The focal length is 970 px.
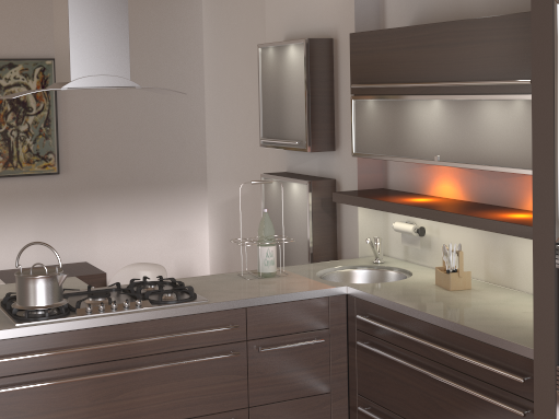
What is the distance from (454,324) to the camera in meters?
3.63

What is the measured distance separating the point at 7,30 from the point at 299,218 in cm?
262

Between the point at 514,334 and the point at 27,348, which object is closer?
the point at 514,334

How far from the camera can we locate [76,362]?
3825 mm

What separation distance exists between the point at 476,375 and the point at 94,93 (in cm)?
408

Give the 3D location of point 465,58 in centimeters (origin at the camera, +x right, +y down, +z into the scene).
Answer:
(74, -60, 383)

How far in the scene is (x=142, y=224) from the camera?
7059 mm

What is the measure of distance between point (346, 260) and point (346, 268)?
14 cm

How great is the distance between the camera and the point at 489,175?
4.26 meters

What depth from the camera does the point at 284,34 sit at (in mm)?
5592

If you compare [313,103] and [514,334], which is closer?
[514,334]

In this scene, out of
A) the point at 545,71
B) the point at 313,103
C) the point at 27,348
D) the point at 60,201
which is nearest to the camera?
the point at 545,71

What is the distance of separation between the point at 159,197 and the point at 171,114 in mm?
613

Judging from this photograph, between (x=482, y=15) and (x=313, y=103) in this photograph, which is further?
(x=313, y=103)

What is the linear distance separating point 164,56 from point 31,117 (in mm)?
1062

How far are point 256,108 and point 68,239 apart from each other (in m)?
1.65

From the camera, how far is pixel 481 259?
4358 mm

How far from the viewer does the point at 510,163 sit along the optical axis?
3655 millimetres

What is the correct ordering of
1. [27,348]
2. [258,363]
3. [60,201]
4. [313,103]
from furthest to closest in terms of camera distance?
[60,201] > [313,103] > [258,363] > [27,348]

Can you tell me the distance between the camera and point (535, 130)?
10.1 feet

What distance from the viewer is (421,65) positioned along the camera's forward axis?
4.10 meters

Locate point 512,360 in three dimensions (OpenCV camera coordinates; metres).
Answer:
(0.80, 0.51, 3.35)

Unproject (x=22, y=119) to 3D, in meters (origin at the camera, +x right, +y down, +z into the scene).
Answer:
(-1.75, -0.61, 6.58)
